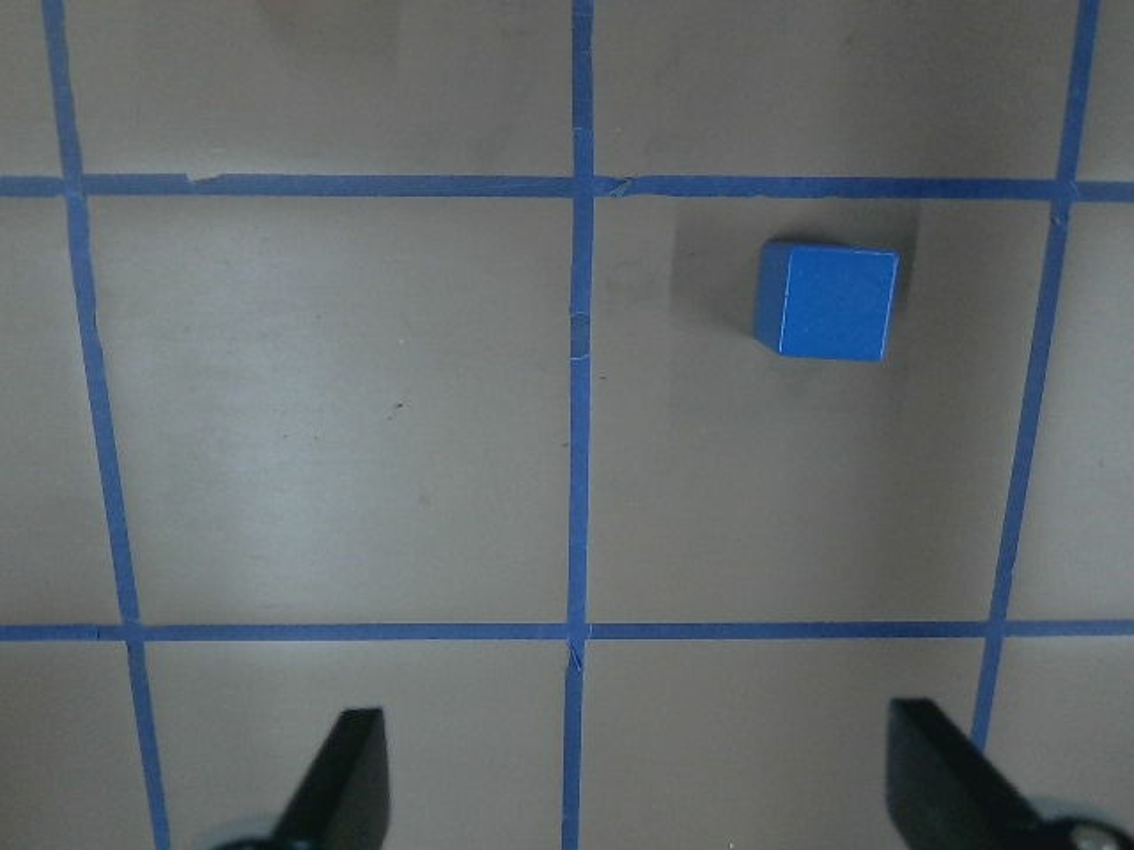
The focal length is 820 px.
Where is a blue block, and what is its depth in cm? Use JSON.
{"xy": [824, 300], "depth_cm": 37.0}
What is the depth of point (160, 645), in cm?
45.9
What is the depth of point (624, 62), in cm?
39.0
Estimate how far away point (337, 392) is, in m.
0.43
